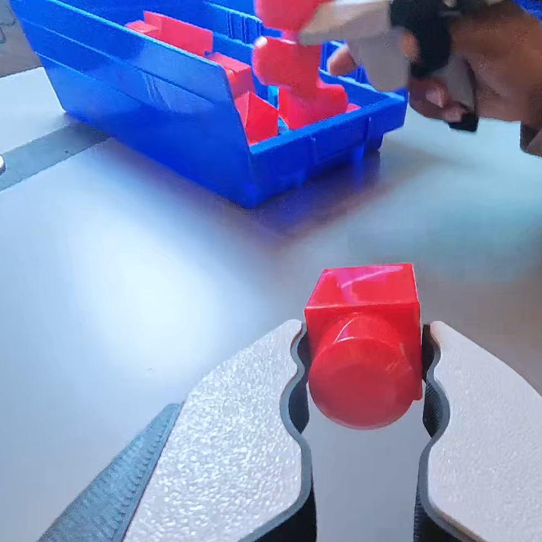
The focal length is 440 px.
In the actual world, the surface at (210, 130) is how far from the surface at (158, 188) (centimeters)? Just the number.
7.9

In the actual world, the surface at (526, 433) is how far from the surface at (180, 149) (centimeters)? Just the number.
37.3

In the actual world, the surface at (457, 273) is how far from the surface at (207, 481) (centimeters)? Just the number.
27.9

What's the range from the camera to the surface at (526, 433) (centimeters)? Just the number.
7.3

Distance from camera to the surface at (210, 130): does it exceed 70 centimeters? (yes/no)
No.

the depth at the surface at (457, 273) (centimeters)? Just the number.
30.9

